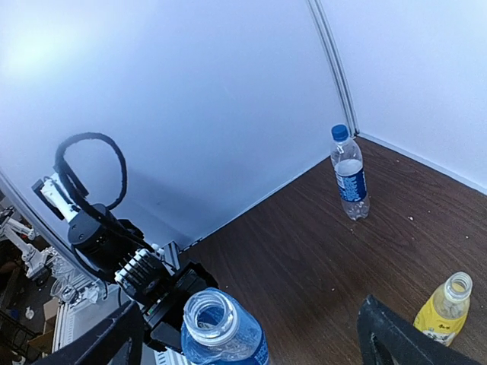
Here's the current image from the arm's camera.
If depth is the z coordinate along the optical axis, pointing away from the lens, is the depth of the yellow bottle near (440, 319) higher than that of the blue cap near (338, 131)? no
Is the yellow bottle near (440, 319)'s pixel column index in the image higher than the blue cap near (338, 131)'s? yes
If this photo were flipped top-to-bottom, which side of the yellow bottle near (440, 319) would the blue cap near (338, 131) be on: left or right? left
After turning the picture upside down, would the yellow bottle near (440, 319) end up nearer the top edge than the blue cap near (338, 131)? yes
